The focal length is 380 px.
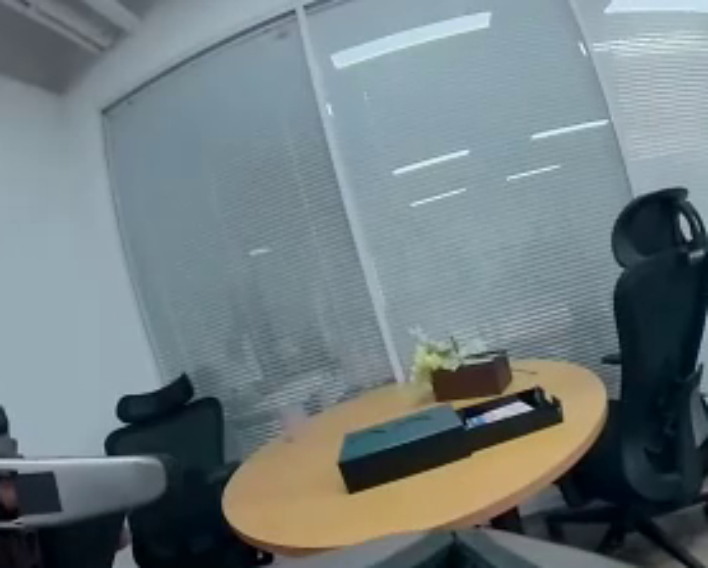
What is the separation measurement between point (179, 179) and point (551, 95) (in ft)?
5.28

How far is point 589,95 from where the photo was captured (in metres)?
1.30

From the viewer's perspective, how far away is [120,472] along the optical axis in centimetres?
16.6

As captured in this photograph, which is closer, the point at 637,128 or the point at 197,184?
the point at 637,128

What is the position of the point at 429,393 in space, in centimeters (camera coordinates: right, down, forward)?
(22.7, 34.0, 114.5)

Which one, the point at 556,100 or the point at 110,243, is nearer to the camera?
the point at 556,100

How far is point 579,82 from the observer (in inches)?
51.42

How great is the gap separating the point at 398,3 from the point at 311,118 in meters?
0.62

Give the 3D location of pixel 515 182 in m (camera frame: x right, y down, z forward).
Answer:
(0.602, -0.409, 1.381)

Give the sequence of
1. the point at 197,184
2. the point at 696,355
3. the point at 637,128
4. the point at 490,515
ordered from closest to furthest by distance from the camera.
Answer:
the point at 490,515 → the point at 696,355 → the point at 637,128 → the point at 197,184

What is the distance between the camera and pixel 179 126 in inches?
68.64

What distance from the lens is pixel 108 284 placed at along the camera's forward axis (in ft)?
5.58

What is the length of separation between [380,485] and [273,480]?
0.33 meters

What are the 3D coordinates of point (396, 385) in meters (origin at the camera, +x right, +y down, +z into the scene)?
(0.149, 0.380, 1.398)

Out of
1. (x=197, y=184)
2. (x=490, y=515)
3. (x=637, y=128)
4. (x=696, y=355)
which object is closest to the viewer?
(x=490, y=515)

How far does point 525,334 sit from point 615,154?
2.693ft

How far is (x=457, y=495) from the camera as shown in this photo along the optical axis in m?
0.52

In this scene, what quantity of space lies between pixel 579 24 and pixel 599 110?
0.40 meters

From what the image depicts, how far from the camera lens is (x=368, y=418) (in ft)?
3.59

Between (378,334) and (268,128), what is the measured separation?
975 mm

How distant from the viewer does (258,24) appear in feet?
5.34

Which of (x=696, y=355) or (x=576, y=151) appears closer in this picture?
(x=696, y=355)

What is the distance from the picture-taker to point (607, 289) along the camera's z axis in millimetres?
1289
